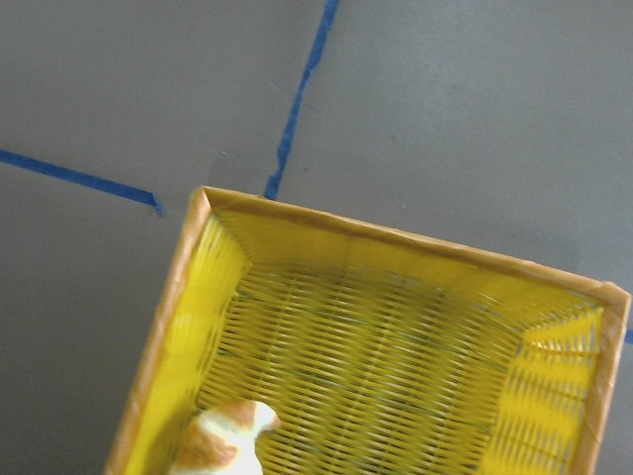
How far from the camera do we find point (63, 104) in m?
0.38

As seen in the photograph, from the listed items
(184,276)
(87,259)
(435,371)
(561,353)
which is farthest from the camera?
(87,259)

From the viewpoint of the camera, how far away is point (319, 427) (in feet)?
1.10

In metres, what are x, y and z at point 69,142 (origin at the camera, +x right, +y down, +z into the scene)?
(-0.203, -0.076, 0.374)

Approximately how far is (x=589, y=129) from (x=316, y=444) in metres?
0.33

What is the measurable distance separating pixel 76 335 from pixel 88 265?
5.5cm

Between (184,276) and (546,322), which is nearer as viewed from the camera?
(184,276)

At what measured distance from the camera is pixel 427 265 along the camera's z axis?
12.36 inches

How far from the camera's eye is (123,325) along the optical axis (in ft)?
1.17

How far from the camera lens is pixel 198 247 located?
0.29m

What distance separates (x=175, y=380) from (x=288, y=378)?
0.08 metres

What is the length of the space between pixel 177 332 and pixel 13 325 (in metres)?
0.16

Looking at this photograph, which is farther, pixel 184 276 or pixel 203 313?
pixel 203 313

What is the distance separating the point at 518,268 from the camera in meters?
0.29

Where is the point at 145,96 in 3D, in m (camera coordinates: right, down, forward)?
(-0.142, -0.115, 0.378)

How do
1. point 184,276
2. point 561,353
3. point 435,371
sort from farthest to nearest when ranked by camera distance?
1. point 435,371
2. point 561,353
3. point 184,276

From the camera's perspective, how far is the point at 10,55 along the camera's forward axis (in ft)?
1.26

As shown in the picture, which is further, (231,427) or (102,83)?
(102,83)

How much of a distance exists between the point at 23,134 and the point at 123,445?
0.869 ft

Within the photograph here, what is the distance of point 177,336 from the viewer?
295 millimetres

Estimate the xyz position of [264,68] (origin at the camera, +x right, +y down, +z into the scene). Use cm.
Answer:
(-4.4, -13.8, 37.9)

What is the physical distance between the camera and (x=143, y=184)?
1.212ft

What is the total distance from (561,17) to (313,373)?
1.159 feet
